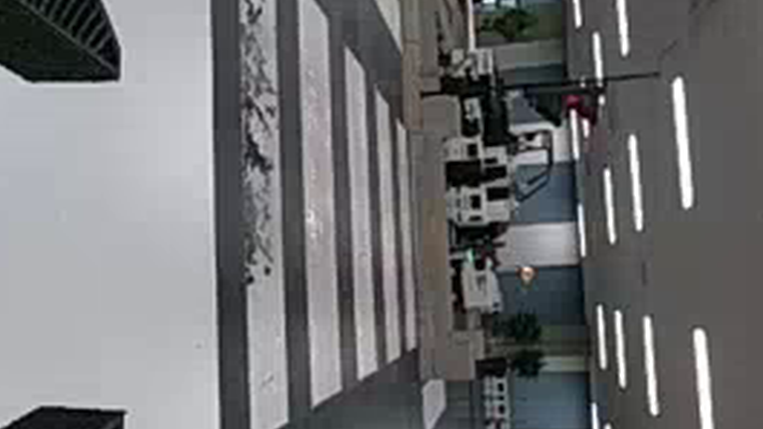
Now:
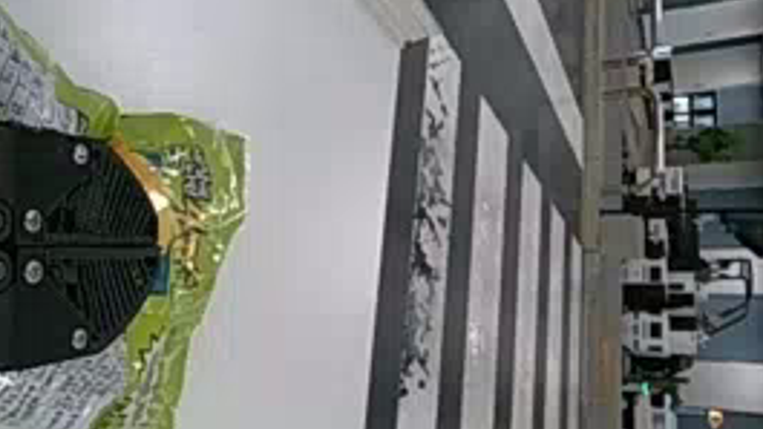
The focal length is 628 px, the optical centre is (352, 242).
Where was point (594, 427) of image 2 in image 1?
[427, 294]
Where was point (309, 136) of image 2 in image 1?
[129, 4]
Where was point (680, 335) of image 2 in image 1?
[496, 204]
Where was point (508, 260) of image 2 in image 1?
[338, 146]
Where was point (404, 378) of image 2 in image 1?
[249, 266]
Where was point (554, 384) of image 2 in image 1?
[390, 259]
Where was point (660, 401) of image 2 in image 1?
[482, 265]
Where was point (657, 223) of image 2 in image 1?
[472, 102]
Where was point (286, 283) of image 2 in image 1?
[126, 147]
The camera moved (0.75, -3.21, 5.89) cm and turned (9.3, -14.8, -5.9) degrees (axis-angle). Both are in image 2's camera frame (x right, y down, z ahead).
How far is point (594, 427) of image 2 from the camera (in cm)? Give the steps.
In image 1: (427, 294)
Lens distortion: small
Corrected for the turn = (427, 294) rotated by (-9.3, 14.8, 5.9) degrees = (594, 424)
Disparity in y = 424 - 427 = -3 px, too small to triangulate
Estimated depth ≈ 622.7 cm
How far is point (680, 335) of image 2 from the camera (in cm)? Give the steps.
In image 1: (496, 204)
Lens distortion: small
Corrected for the turn = (496, 204) rotated by (-9.3, 14.8, 5.9) degrees = (681, 334)
Disparity in x = 681 - 680 = 1 px, too small to triangulate
Estimated depth ≈ 870.9 cm
